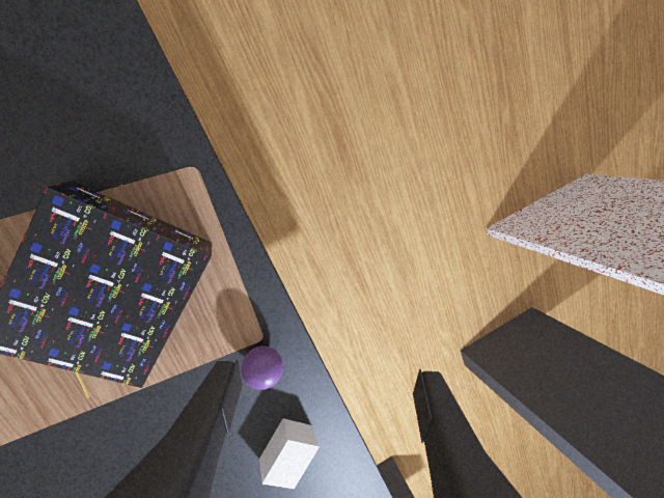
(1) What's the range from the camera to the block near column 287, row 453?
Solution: The block near column 287, row 453 sits about 50.8 cm away.
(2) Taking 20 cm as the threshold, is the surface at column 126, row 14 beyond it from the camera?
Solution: yep
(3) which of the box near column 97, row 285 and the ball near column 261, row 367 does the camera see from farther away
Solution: The ball is the farther one.
